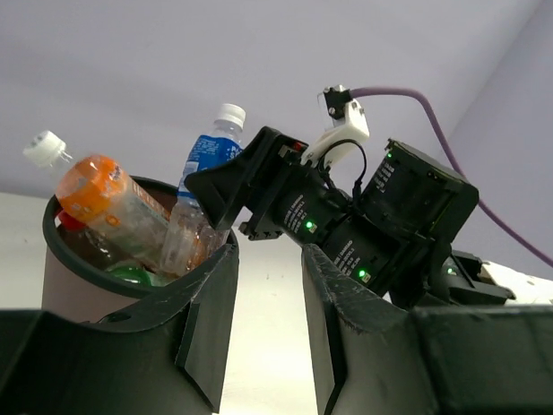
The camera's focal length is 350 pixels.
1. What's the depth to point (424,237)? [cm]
That's 25.0 centimetres.
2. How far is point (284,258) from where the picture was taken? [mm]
Estimated at 892 millimetres.
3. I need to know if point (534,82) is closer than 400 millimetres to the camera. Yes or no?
no
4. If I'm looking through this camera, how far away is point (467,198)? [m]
Maybe 0.241 metres.
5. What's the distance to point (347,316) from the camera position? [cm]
Close to 7.0 centimetres.
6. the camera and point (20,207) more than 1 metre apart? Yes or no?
no
